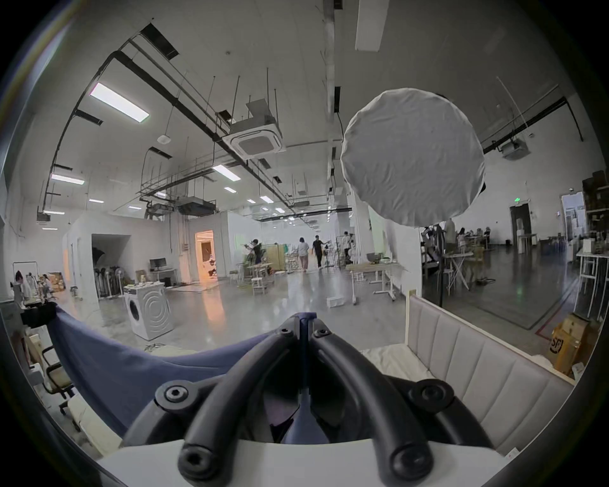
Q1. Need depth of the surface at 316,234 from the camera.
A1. Around 7834 millimetres.

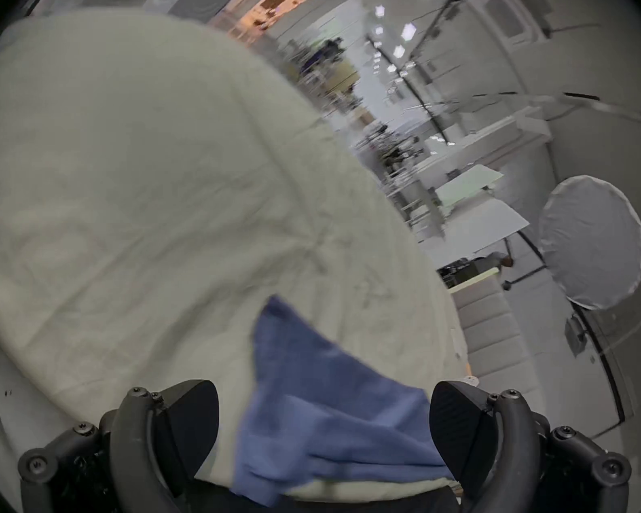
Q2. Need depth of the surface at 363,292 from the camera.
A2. Around 367 millimetres.

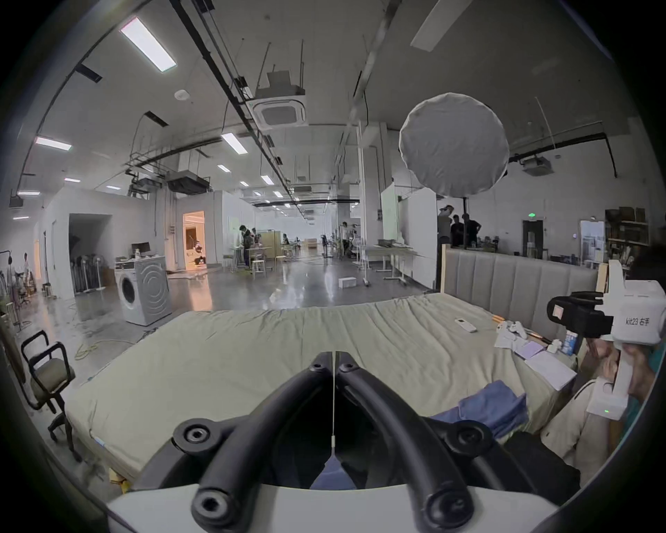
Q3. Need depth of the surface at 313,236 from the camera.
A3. Around 7774 millimetres.

